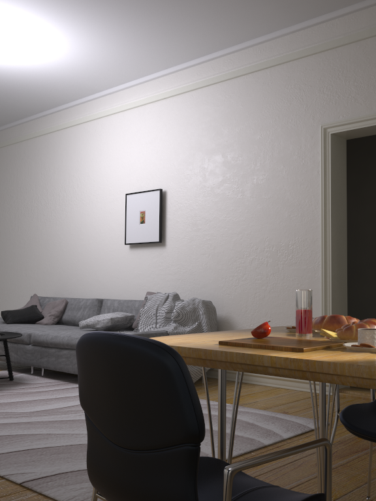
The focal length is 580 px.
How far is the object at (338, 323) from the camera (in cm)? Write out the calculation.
Edge pixels: (312, 321), (358, 321)
Real size ≈ 14.3 cm
Size in the image = 358 - 312 = 46 px
Distance = focal length · real size / size in the image = 580 · 14.3 / 46 = 180.3 cm
